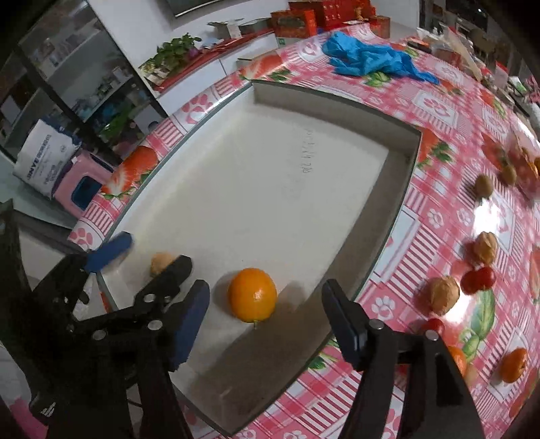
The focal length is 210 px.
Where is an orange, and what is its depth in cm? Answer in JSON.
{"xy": [252, 291], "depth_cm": 12.7}
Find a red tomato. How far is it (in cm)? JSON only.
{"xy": [432, 324], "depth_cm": 10.5}
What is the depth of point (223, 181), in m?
0.20
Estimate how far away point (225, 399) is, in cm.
12.4
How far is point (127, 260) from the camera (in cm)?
19.3
